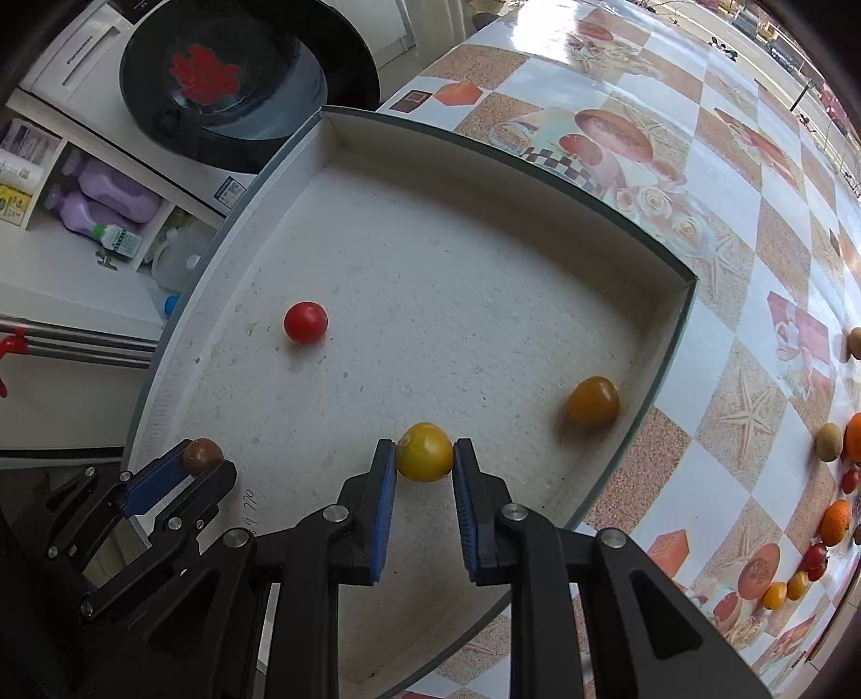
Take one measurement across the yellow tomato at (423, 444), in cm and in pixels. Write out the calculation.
Physical size ≈ 2.2 cm
Endpoints: (423, 422), (423, 483)
Size in pixels = 483 - 422 = 61 px
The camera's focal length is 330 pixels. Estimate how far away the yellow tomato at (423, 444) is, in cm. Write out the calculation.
Depth = focal length × physical size / size in pixels = 330 × 2.2 / 61 = 11.9 cm
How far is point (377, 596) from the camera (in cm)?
13.7
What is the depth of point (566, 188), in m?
0.112
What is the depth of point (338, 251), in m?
0.159
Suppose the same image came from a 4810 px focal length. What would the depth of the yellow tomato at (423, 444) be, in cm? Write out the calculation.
Depth = focal length × physical size / size in pixels = 4810 × 2.2 / 61 = 173.5 cm
